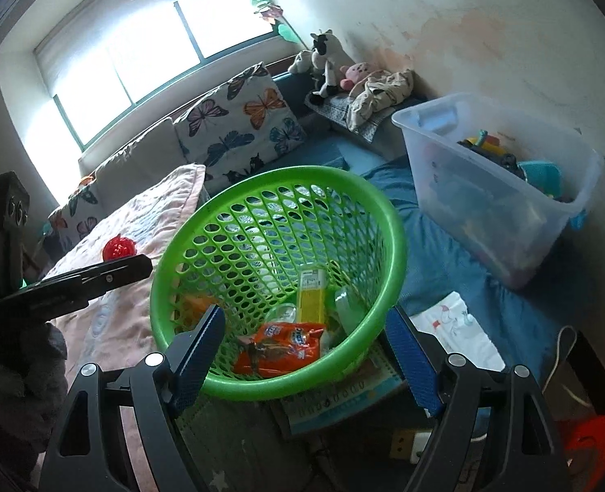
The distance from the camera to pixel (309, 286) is 36.5 centimeters.
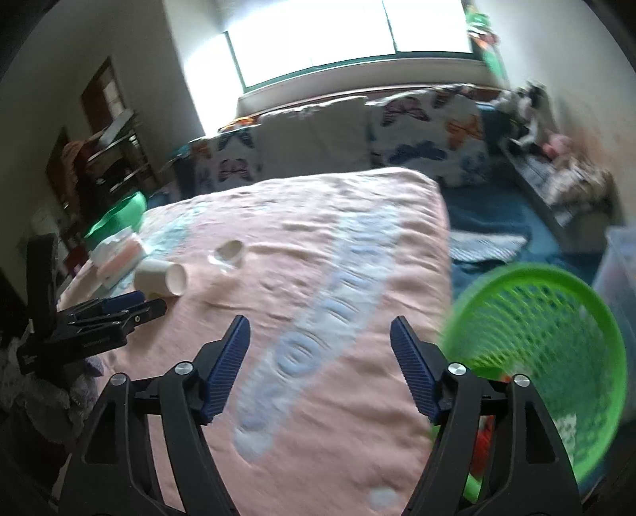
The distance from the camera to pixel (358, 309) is 25.8 centimeters.
